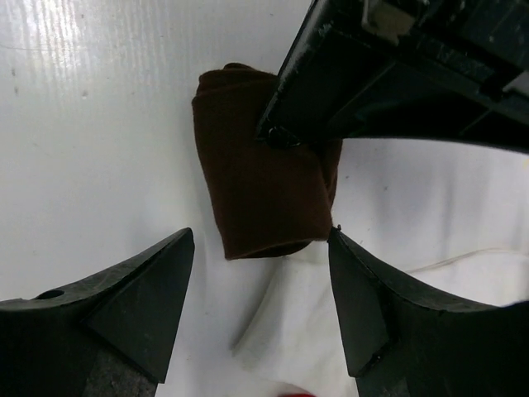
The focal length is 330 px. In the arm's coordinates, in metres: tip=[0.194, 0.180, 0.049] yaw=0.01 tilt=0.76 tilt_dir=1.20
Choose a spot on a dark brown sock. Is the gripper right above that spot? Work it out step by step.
Dark brown sock: pixel (273, 194)
Where the gripper would land: (256, 234)
Gap right in the picture ≈ 0.008 m
Gap up in the picture ≈ 0.018 m
Picture right, in the arm's axes = (cos(yaw), sin(yaw)) = (cos(0.01), sin(0.01)) = (1.000, 0.010)
Picture up, in the arm's axes = (-sin(yaw), cos(yaw)) = (-0.010, 1.000)
Move = gap right * picture right + gap up * picture up = 0.008 * (1.000, 0.010) + 0.018 * (-0.010, 1.000) = (0.008, 0.018) m
Goal = tip + move = (0.194, 0.180) + (0.008, 0.018) = (0.202, 0.198) m
Distance to move = sqrt(0.008^2 + 0.018^2) = 0.01970 m
Lined up (within 0.02 m)? 0.01970 < 0.02, so yes
